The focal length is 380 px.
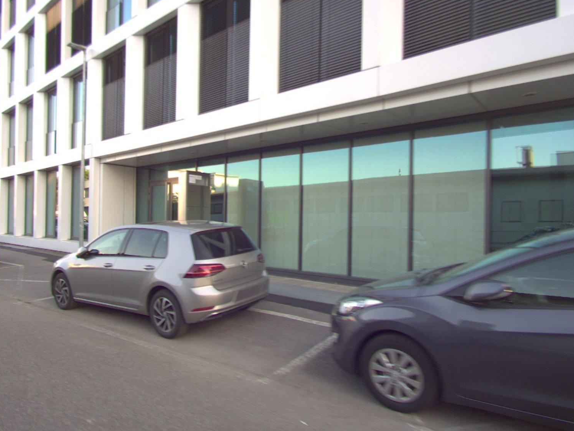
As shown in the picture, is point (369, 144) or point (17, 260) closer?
point (369, 144)

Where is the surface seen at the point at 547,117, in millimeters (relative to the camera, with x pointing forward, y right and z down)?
(6856, 4431, -1629)

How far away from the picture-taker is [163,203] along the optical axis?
14.7m

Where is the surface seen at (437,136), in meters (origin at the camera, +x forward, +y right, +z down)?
(7.24, 2.76, -1.41)

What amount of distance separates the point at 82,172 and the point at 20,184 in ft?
20.9

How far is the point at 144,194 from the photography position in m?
14.0

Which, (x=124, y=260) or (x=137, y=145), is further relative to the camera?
(x=137, y=145)

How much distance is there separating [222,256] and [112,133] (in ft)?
31.5

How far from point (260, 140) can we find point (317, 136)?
4.59ft

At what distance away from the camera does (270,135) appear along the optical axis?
340 inches

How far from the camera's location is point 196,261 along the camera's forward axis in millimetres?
4690

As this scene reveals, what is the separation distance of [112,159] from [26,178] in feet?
29.1

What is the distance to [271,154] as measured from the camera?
427 inches

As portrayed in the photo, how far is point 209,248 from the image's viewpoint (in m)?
5.00

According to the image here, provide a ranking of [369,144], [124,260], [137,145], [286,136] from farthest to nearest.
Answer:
[137,145] > [369,144] > [286,136] > [124,260]

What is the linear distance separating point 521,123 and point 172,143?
26.1 ft

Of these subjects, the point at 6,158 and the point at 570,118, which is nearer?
the point at 570,118

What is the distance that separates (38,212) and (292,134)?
526 inches

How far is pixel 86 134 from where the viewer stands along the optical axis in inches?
512

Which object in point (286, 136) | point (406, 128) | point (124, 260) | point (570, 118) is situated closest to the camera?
point (124, 260)

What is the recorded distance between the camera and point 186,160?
39.3 feet

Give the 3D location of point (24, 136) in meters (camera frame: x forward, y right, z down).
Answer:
(17.84, -12.82, -3.73)

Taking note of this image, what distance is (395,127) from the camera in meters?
7.80
